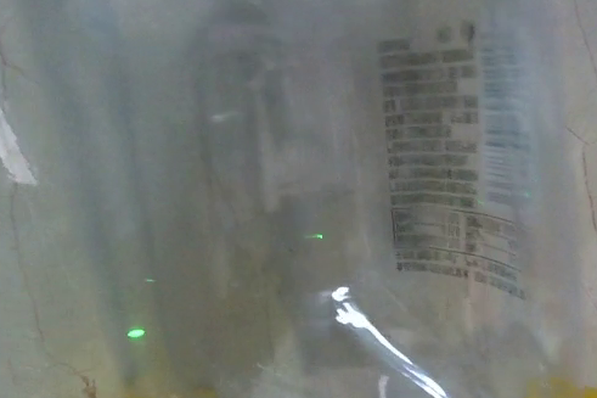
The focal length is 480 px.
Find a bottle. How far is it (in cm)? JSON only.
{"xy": [302, 123], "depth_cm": 8.1}
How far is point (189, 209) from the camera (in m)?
0.080
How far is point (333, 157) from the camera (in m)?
0.084
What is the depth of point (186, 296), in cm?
8.5
